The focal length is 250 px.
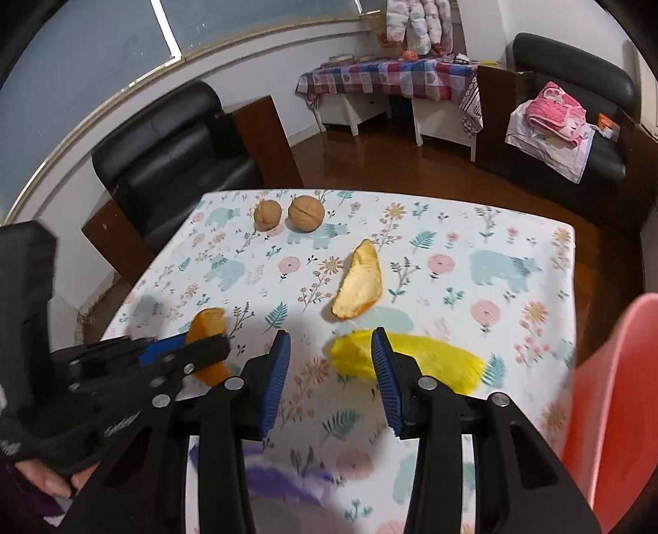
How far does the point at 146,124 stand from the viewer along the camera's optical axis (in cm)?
92.1

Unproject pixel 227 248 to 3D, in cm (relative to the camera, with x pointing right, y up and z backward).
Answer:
(-12.7, 2.8, -29.5)

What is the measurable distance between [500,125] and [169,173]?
1.611 meters

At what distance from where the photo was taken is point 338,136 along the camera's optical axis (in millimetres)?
1721

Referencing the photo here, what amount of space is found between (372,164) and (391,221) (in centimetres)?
122.2

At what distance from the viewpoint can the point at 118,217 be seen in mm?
663

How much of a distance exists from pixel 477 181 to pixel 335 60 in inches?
55.57

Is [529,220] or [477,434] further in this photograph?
[529,220]

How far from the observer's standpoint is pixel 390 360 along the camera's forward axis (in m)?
0.093

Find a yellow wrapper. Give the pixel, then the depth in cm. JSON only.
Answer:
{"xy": [428, 357], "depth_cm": 13.7}

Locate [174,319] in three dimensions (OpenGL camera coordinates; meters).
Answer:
(-0.175, -0.055, -0.244)

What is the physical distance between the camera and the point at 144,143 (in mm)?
946

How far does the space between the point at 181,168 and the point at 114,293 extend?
0.982 m

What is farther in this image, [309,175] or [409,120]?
[409,120]

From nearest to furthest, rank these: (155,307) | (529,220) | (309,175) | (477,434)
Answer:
(477,434) → (529,220) → (155,307) → (309,175)

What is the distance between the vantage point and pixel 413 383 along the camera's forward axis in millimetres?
79

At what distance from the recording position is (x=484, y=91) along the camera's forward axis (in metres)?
0.726

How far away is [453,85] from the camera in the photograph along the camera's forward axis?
2.772ft

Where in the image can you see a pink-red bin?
(609, 394)
